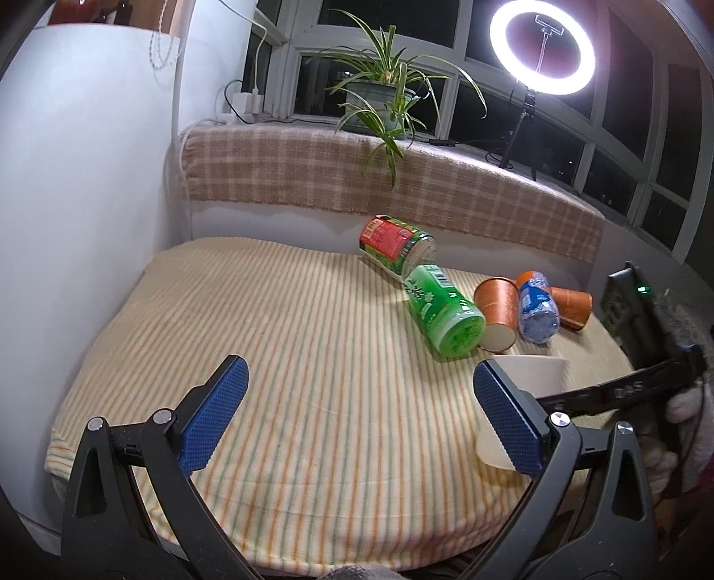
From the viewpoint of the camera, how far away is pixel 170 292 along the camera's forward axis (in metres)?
0.309

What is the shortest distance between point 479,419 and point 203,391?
25.5 centimetres

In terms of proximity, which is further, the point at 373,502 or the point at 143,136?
the point at 143,136

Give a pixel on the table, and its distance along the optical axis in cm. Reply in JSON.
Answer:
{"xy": [286, 339], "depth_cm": 29.1}

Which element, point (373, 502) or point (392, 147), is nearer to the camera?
point (373, 502)

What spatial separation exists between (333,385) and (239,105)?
0.629 metres

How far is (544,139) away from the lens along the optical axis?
1.033 metres

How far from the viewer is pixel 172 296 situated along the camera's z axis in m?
0.305

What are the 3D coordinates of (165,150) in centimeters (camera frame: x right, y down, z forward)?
(-34.7, -23.7, 36.3)

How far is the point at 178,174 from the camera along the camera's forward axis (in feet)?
1.310

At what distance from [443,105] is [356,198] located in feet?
2.912

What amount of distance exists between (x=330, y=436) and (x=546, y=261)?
0.585 m

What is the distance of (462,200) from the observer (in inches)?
17.77

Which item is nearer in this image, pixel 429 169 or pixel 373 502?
pixel 373 502

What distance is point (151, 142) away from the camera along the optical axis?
1.034ft

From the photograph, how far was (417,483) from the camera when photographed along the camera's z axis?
0.582 feet

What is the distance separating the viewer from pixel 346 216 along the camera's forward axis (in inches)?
18.78

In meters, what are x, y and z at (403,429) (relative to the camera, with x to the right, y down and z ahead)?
(0.041, 0.133, 0.222)
